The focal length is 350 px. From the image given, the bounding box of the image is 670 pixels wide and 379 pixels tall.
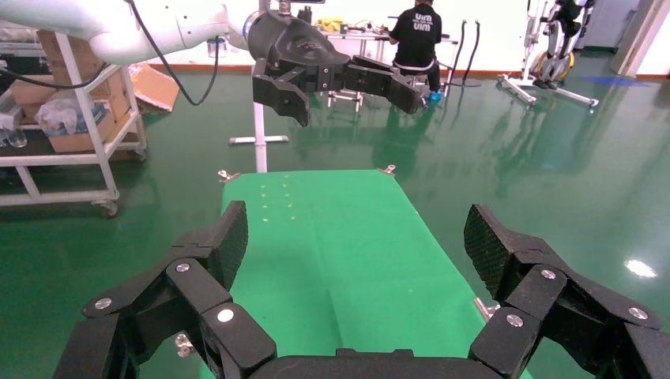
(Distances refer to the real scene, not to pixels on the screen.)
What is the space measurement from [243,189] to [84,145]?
136.4 centimetres

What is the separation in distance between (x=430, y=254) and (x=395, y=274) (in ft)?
0.403

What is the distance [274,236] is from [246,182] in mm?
309

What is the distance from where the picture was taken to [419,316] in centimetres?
72.6

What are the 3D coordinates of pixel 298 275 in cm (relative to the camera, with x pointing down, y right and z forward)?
(19.7, -9.3, 82.1)

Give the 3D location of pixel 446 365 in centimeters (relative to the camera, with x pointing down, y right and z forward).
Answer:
(3.5, 2.2, 7.0)

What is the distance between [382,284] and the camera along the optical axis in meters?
0.799

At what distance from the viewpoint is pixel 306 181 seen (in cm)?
117.8

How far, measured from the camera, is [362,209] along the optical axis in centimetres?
104.4

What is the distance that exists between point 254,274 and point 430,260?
43.7 centimetres

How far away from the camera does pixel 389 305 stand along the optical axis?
75.0cm

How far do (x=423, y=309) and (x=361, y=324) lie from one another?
0.140 m

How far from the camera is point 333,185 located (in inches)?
45.60

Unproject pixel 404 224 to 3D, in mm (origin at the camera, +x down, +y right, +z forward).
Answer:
(90, 193, 988)

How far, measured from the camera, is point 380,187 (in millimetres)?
1145

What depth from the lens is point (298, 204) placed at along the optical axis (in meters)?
1.067

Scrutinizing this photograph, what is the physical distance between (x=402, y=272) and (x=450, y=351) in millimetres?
220

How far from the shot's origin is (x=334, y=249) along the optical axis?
35.38 inches
